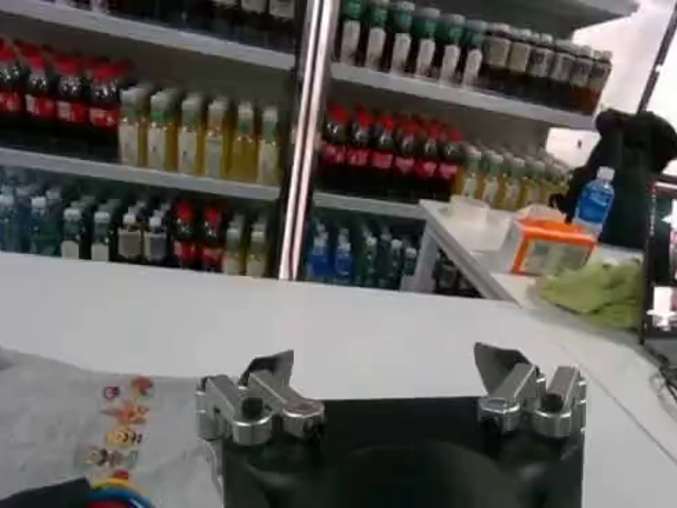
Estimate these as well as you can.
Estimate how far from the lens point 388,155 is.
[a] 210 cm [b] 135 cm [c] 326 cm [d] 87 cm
b
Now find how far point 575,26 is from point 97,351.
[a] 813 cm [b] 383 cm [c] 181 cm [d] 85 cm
c
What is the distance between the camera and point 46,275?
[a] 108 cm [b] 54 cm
b
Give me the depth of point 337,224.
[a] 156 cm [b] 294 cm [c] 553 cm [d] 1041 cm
a
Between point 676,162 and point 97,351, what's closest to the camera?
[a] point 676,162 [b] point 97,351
b
